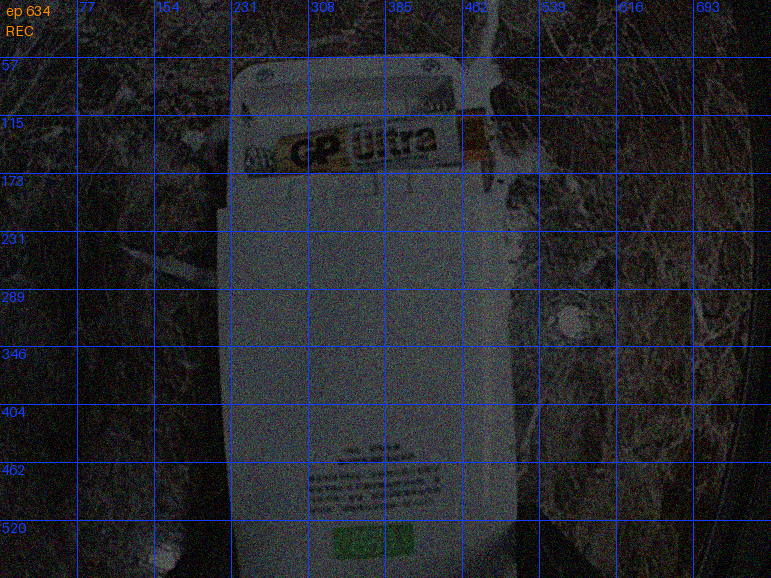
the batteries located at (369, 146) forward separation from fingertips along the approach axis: 3 cm
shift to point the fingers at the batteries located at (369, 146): Left by 0 cm and up by 7 cm
